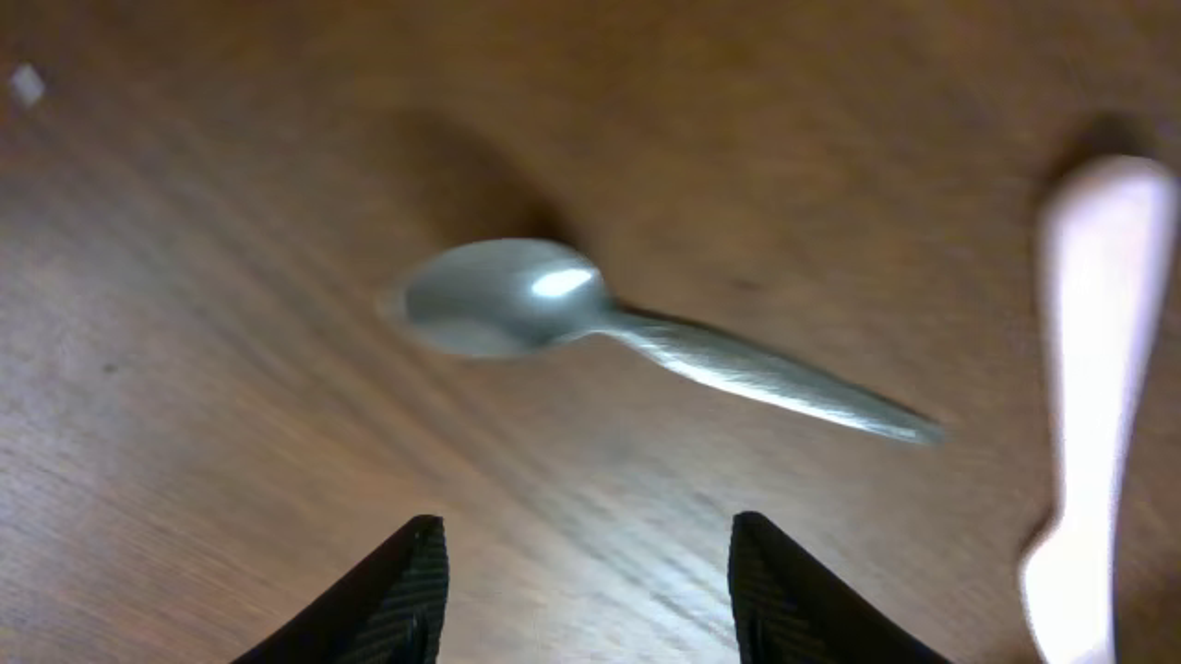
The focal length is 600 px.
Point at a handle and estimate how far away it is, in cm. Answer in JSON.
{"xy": [694, 351], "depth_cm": 13.8}
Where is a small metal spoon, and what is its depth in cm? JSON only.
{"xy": [506, 297], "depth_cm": 12.8}
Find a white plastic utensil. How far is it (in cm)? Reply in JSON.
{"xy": [1109, 220], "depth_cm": 12.3}
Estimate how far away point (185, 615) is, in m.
0.168
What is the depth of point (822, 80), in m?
0.115
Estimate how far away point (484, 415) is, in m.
0.144
